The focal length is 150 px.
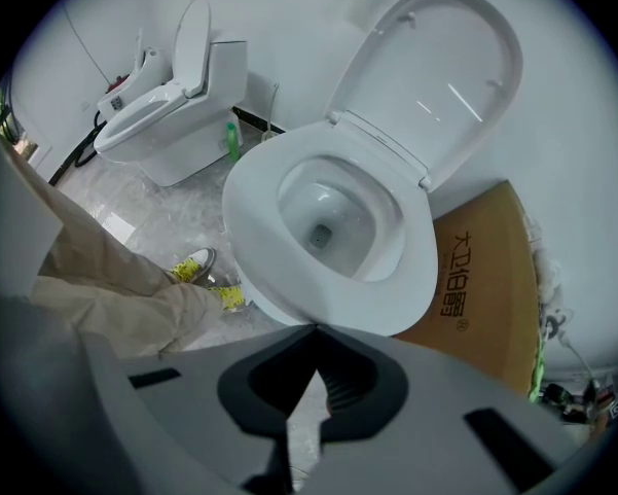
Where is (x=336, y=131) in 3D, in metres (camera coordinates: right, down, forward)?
(0.072, -0.315, 0.357)

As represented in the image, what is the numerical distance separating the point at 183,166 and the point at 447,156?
111.1 centimetres

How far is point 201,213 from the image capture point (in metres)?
0.67

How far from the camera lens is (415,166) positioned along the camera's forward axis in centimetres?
35.4

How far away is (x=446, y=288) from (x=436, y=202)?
17.46 inches

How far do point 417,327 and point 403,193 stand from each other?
1.307 ft

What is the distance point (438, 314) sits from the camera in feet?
1.14

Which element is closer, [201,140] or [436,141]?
[436,141]

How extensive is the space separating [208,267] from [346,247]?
0.57 m

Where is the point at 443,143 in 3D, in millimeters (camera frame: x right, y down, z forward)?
(359, -282, 285)

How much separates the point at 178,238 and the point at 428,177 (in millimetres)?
1003

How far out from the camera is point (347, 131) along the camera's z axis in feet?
1.18

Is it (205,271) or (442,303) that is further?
(205,271)

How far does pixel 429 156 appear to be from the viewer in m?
0.33

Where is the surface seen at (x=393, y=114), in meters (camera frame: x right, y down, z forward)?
(0.222, -0.357, 0.306)

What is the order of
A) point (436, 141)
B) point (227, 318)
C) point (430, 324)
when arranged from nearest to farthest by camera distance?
point (436, 141) < point (430, 324) < point (227, 318)

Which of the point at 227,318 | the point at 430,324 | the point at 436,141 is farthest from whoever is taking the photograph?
the point at 227,318

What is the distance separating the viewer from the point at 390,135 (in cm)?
34.9

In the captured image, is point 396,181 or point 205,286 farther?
point 205,286

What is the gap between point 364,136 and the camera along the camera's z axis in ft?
1.16

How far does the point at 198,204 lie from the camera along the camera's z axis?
67.8cm

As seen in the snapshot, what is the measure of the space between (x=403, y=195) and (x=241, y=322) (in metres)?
0.71

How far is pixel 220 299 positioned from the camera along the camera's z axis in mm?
461
